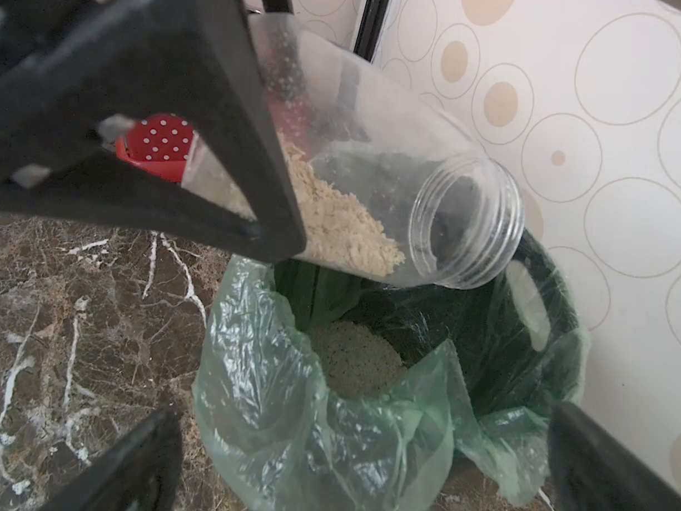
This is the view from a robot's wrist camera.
end-effector offset to the thin green bag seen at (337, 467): left: 0.4 inches, down: 1.9 inches, forward: 0.8 inches
